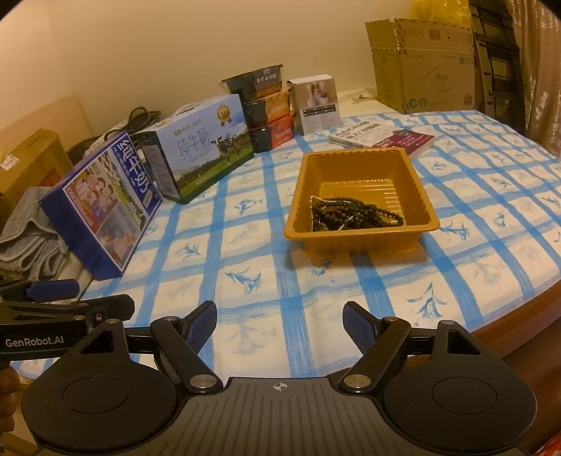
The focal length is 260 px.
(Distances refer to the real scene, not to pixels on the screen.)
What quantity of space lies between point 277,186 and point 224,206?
0.409ft

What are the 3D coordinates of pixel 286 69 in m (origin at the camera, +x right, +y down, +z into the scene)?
(0.037, -0.895, 1.145)

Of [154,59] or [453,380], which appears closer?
[453,380]

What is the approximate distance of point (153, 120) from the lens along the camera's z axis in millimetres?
1089

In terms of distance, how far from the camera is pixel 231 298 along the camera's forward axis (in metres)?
0.359

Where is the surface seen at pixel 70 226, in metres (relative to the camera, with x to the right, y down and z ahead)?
(-0.388, -0.031, 0.373)

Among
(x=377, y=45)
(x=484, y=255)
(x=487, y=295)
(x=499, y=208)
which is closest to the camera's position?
(x=487, y=295)

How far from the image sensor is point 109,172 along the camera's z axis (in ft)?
1.503

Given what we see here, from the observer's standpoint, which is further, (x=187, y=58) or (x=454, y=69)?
(x=187, y=58)

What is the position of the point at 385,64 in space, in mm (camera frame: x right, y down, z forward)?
(429, -720, 818)

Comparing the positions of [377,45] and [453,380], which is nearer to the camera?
[453,380]

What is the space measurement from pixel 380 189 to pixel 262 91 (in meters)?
0.446

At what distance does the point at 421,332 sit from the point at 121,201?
0.583m

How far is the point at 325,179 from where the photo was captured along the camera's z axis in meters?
0.539

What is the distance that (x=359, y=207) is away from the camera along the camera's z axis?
0.402 meters

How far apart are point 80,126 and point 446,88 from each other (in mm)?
1852

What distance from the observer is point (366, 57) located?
3.593ft

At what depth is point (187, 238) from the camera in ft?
1.635

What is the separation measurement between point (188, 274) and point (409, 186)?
401mm

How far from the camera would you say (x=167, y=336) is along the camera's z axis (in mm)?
77

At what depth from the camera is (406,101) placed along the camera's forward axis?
2.679ft

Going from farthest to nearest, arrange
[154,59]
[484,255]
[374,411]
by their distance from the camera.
[154,59] > [484,255] > [374,411]

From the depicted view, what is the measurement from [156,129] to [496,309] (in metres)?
0.696
